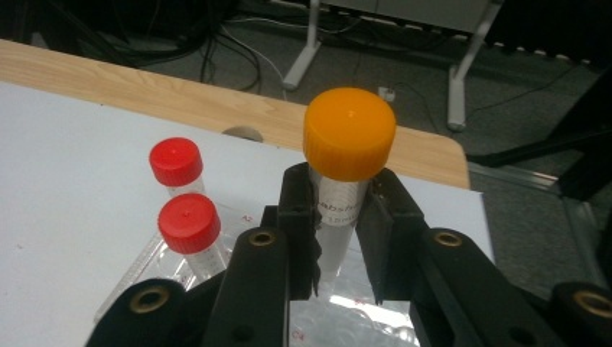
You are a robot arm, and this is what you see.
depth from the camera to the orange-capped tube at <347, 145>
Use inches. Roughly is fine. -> 2 in
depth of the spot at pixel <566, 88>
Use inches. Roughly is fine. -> 63 in
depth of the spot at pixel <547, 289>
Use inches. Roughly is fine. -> 35 in
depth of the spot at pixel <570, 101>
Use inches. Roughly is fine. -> 60 in
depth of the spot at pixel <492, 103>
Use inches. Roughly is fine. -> 58 in
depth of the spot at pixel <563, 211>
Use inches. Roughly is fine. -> 43 in
